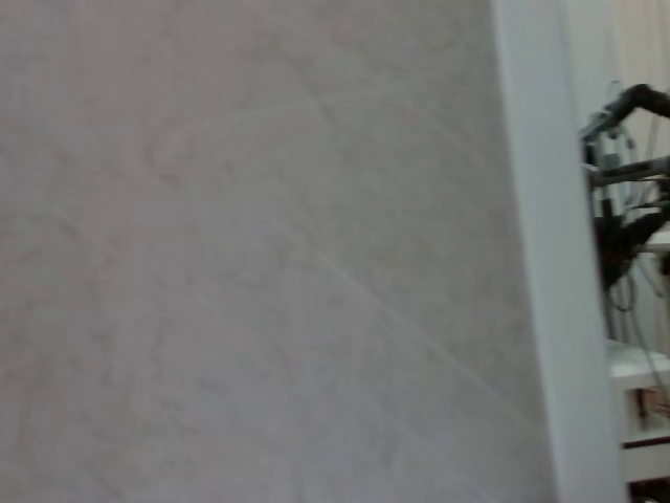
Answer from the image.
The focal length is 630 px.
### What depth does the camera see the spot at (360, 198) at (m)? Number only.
0.556

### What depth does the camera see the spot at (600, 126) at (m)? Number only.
1.708

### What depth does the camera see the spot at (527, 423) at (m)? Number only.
0.578

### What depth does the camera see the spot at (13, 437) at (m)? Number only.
0.535

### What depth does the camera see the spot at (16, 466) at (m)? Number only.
0.535

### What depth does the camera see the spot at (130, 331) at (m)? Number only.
0.545

